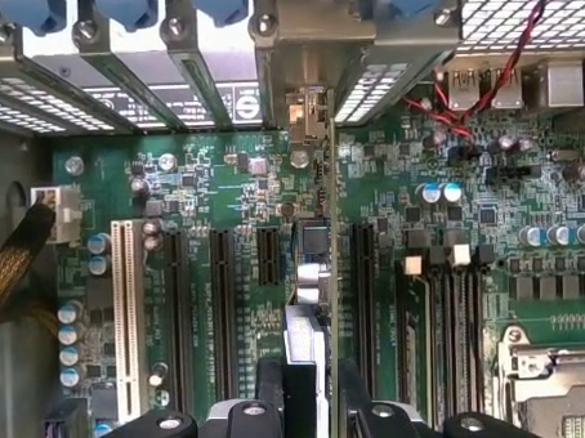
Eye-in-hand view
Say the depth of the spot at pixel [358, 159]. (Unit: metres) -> 0.225
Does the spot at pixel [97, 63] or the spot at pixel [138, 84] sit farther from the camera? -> spot at pixel [138, 84]
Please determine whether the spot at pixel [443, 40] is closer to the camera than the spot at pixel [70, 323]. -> Yes.
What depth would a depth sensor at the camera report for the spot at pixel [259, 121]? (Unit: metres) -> 0.208
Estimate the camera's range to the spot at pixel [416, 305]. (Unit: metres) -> 0.225
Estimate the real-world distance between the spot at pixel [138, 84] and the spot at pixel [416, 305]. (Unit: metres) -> 0.149
